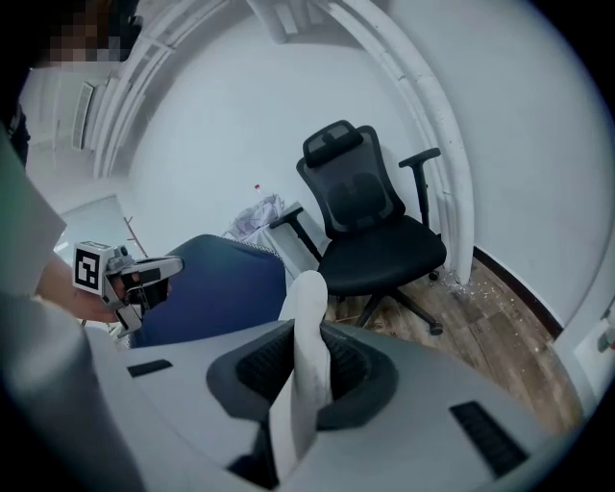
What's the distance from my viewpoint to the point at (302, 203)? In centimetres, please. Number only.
101.3
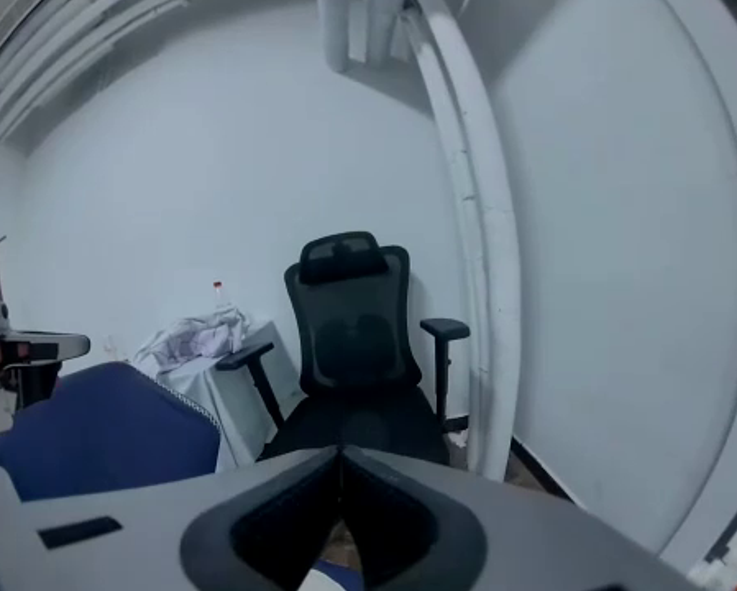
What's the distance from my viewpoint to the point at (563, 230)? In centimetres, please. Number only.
63.9
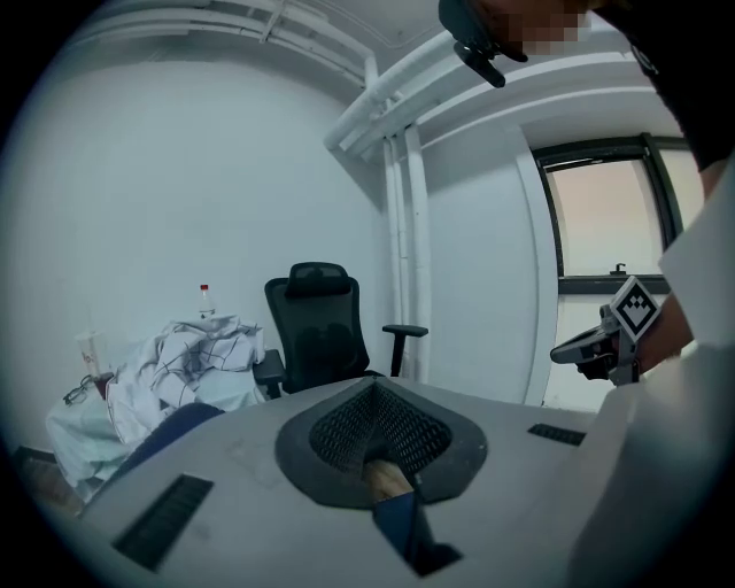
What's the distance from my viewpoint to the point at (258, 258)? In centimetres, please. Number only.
78.1
